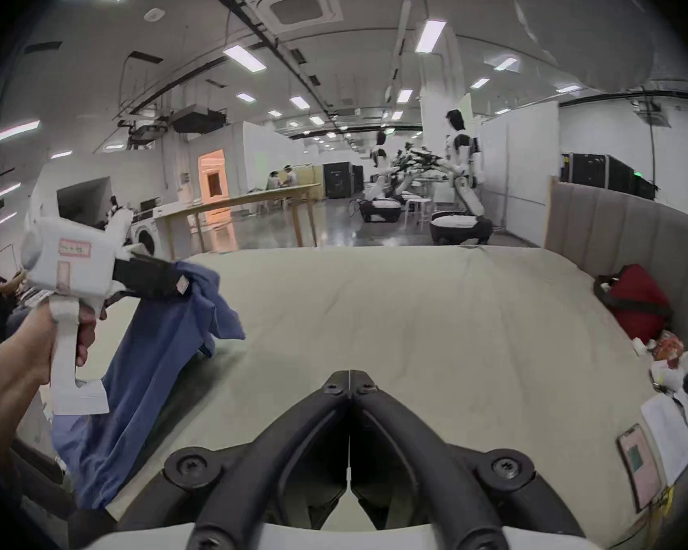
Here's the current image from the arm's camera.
[INFO] range to point (485, 446): 20.2 centimeters
[INFO] farther item, point (468, 307) vs point (334, 231): point (334, 231)
[INFO] front-most of point (334, 147), point (395, 384): point (395, 384)
[INFO] range to point (413, 241): 263.7 centimeters
[INFO] distance point (334, 231) to point (395, 384): 334.5 centimeters
